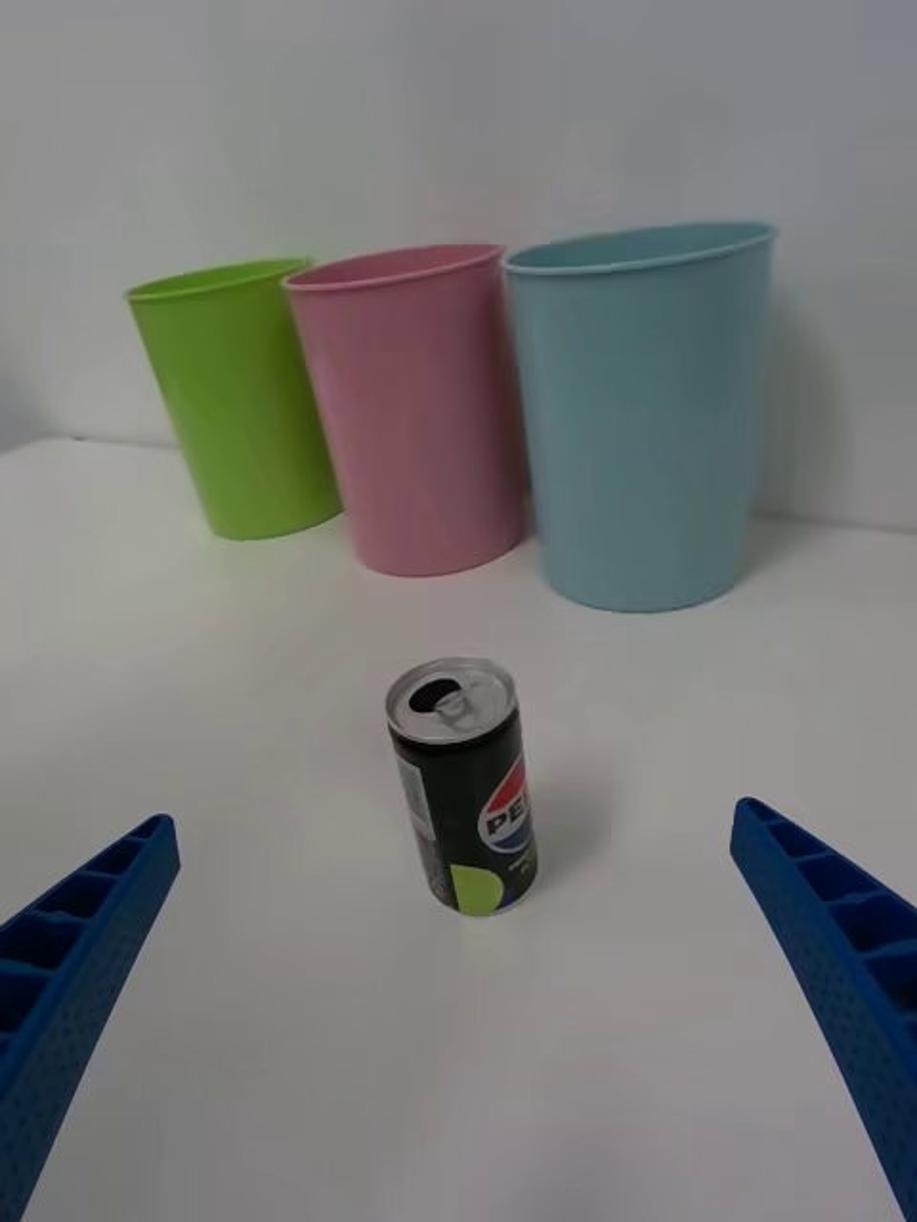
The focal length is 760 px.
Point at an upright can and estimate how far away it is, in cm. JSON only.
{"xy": [463, 787], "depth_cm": 28.5}
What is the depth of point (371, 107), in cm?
60.3
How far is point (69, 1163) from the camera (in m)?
0.261
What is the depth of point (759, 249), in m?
0.403
